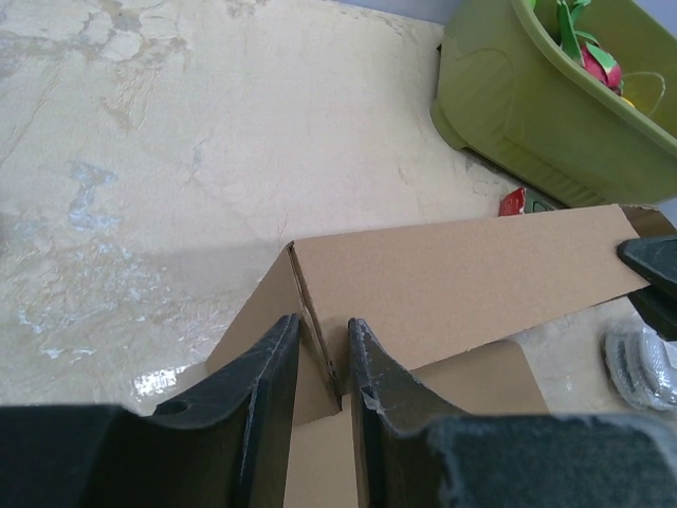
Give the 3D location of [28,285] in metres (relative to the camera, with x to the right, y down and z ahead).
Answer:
(-0.205, 0.018, 0.264)

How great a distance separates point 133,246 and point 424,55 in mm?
472

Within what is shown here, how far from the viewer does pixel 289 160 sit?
15.70 inches

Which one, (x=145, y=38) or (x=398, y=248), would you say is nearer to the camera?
(x=398, y=248)

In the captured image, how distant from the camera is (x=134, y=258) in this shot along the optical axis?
0.985 ft

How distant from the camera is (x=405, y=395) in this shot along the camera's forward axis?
0.079 m

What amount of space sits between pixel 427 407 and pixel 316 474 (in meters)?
0.268

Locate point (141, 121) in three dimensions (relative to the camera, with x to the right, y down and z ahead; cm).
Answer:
(-17.1, -11.4, 34.3)

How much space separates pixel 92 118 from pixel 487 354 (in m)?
0.413

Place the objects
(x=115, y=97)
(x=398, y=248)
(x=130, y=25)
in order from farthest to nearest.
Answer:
(x=130, y=25), (x=115, y=97), (x=398, y=248)

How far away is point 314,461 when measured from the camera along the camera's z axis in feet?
1.000

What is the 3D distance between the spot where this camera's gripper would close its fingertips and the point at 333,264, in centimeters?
2.6

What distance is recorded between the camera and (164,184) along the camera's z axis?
0.331 m

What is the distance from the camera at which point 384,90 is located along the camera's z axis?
506mm

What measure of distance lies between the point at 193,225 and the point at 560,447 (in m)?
0.331

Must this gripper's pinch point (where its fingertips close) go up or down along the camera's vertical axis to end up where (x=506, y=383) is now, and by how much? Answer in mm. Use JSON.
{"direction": "down", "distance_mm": 103}

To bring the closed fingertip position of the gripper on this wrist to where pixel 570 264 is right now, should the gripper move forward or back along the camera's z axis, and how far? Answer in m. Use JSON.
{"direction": "forward", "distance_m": 0.083}

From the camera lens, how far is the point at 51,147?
302 millimetres

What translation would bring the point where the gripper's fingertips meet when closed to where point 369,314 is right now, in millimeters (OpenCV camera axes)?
(18, -2, 11)

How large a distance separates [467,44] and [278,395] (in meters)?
0.486

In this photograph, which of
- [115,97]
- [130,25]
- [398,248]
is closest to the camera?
[398,248]

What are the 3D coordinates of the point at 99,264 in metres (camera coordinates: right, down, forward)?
(-0.173, 0.005, 0.288)

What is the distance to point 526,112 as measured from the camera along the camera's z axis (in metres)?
0.442

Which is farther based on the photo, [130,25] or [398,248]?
[130,25]

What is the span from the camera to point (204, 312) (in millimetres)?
309

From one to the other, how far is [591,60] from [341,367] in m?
0.629

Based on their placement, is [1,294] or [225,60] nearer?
[1,294]
